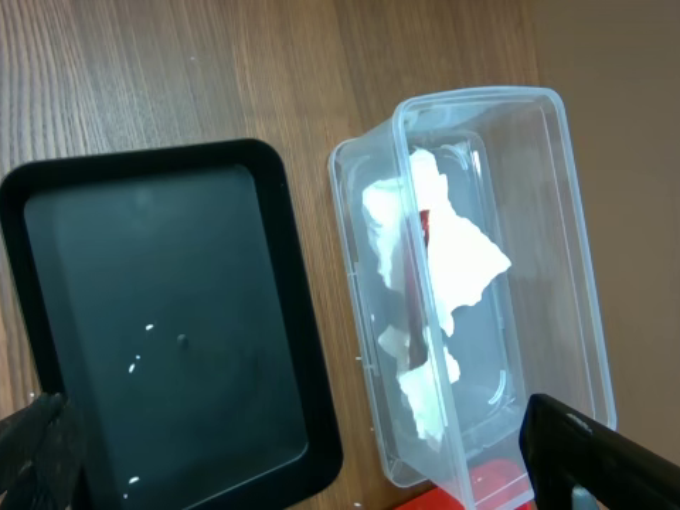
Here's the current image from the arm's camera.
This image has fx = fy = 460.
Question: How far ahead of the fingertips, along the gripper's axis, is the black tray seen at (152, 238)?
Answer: ~24.0 centimetres

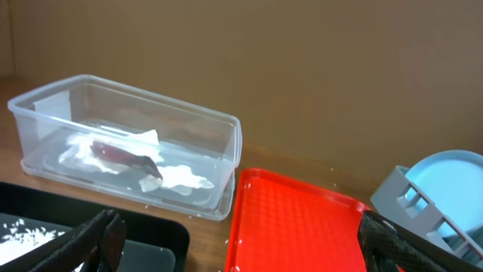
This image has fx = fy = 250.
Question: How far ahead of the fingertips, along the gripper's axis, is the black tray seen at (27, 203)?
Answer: ~15.2 centimetres

